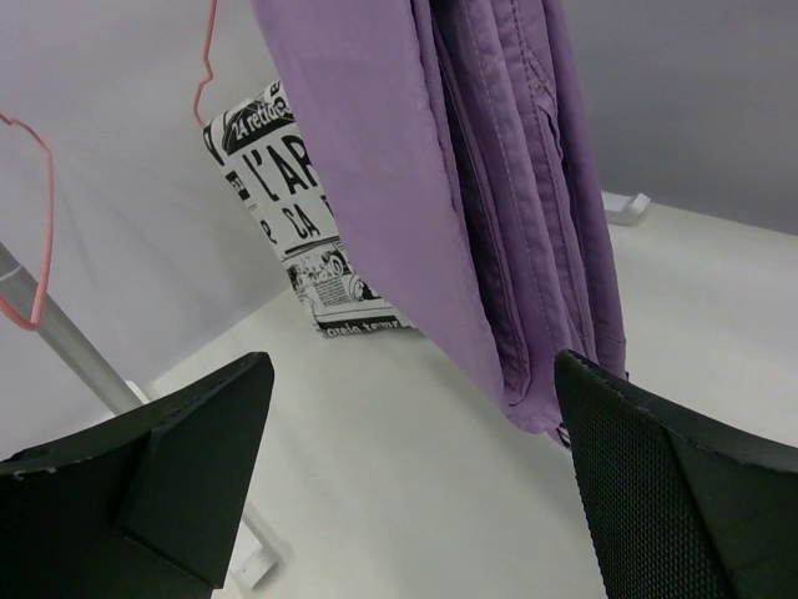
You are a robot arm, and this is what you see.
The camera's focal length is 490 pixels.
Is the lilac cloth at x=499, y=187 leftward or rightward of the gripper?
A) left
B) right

B)

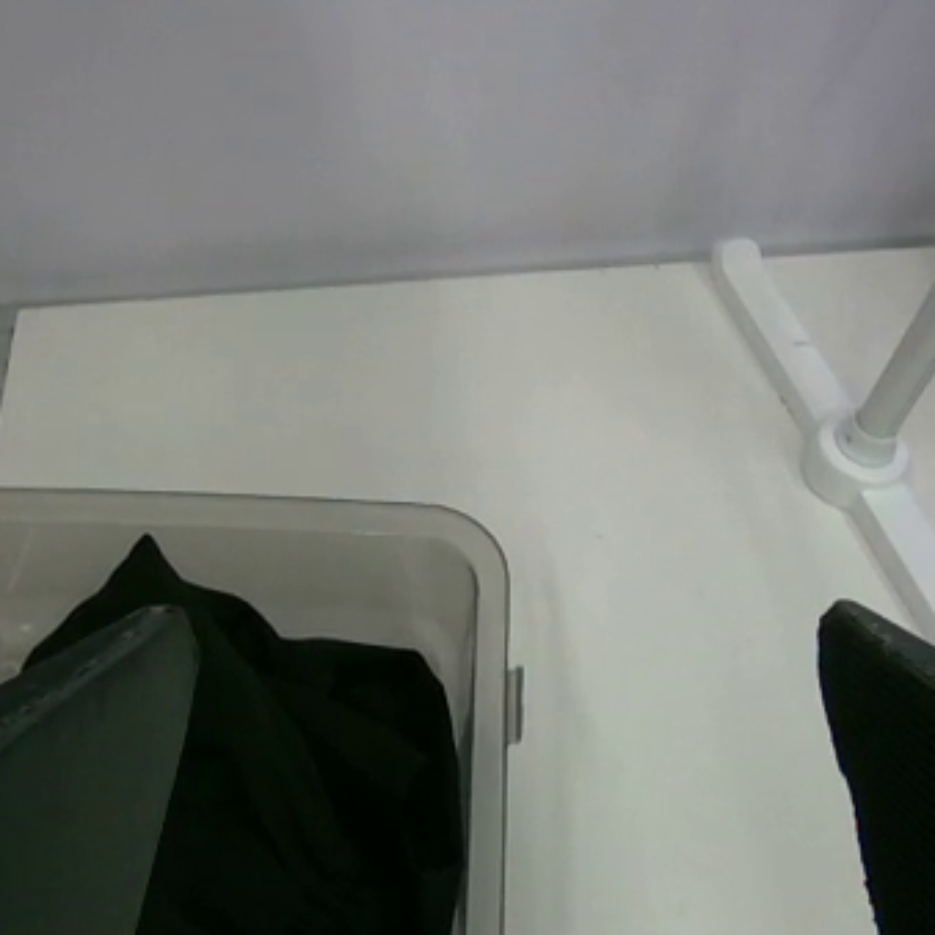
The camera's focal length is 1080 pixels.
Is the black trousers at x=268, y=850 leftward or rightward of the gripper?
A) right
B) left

B)

